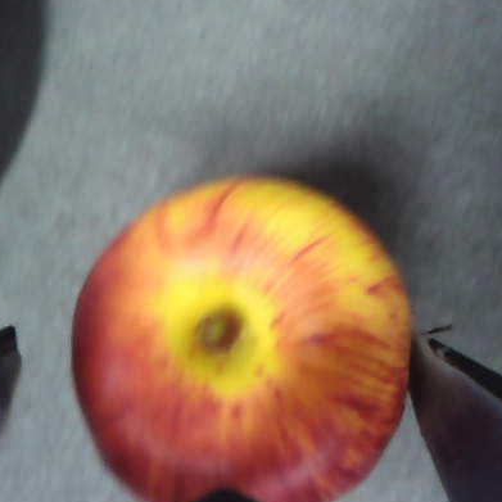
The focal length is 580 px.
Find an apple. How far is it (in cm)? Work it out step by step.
Position in the image: (240, 342)
Edges: (74, 336), (408, 360)
Size in pixels = √((408 - 74)² + (360 - 336)²) = 335 px
Real size ≈ 6.6 cm
Depth = focal length × real size / size in pixels = 580 × 6.6 / 335 = 11.4 cm
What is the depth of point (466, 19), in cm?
16.9
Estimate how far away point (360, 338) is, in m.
0.10
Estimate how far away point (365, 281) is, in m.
0.11
